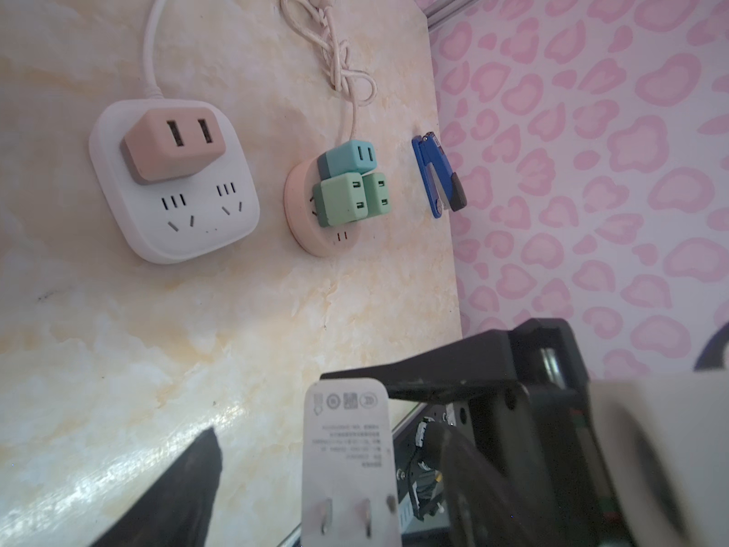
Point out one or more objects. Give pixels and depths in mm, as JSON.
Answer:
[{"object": "white square strip", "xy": [174, 189], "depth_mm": 190}, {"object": "pink adapter", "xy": [174, 141], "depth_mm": 150}, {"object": "white plug", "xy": [346, 465], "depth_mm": 104}, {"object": "round pink socket", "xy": [303, 209], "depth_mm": 292}]

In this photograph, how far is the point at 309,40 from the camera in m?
0.353

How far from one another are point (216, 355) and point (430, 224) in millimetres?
475

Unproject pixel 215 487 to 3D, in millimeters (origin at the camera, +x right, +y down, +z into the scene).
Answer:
(-46, 61, 88)

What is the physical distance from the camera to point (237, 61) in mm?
273

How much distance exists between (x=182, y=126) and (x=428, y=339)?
500mm

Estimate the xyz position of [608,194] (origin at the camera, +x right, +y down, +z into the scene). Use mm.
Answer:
(437, -134, 614)

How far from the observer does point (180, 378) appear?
210 millimetres

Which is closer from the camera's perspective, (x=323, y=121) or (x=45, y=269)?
(x=45, y=269)

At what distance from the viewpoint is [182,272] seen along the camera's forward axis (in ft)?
0.711

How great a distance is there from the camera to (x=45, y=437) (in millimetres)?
149

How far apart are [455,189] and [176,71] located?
0.483m

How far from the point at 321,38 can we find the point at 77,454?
409 millimetres

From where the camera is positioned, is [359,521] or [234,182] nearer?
[359,521]

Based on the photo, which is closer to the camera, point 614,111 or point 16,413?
point 16,413

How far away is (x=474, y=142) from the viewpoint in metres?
0.724

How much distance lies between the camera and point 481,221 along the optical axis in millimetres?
734

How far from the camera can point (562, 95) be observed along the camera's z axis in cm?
63.3
